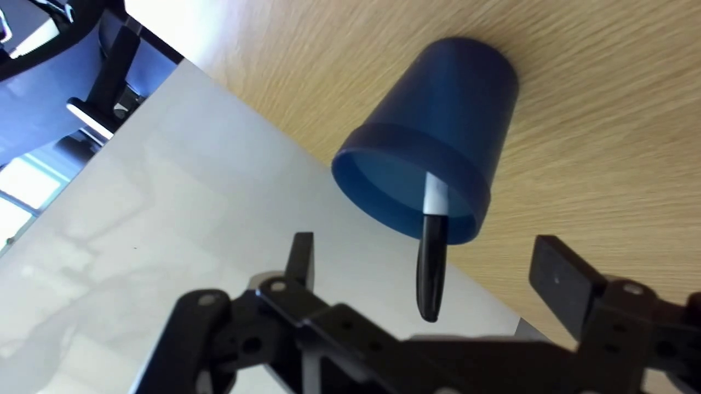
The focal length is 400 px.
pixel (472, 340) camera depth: 3.8 in.
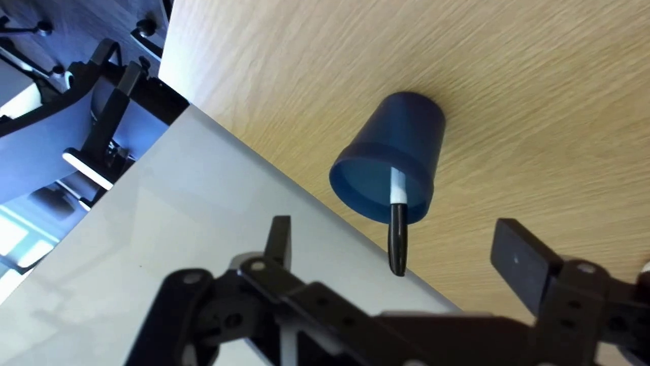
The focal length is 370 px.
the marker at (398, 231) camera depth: 10.6 in.
